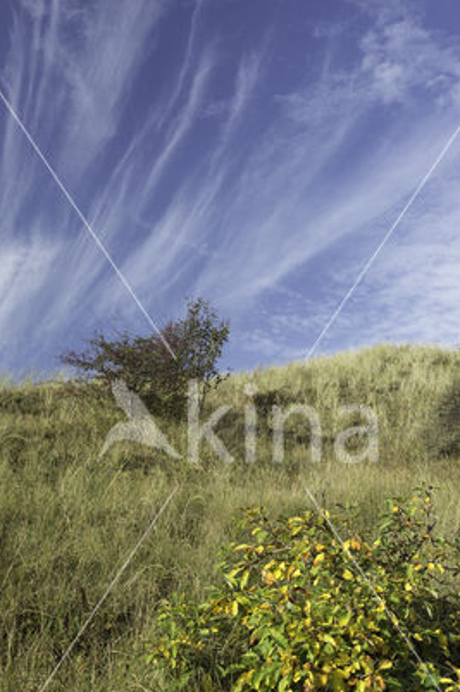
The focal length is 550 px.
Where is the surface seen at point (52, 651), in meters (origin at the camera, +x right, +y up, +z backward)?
(-1.16, -1.99, -3.35)

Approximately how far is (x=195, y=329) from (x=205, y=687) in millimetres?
10225

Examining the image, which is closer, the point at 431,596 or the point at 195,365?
the point at 431,596

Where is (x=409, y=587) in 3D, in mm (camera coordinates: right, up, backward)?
(1042, -1408, -3007)

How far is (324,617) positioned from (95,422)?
8.52m

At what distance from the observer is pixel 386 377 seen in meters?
17.7

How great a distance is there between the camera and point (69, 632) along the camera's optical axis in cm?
360

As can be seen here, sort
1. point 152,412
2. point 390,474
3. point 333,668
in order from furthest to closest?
point 152,412
point 390,474
point 333,668

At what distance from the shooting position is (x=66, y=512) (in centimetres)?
579

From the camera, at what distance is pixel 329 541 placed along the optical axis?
3382mm

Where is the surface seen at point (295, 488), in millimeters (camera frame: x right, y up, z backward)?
(978, -2139, -7967)

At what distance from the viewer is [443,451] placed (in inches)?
458

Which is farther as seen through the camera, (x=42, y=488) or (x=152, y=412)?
(x=152, y=412)

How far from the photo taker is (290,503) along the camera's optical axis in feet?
22.4

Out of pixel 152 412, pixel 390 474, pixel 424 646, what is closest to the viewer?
pixel 424 646

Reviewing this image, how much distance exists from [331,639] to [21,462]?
6.96 m

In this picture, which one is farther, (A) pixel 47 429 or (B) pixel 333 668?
(A) pixel 47 429

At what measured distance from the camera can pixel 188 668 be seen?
117 inches

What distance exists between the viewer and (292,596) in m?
2.91

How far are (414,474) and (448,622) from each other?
612 centimetres

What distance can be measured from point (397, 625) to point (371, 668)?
30 cm

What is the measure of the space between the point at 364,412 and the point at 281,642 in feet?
40.9

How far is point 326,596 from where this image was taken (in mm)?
2879
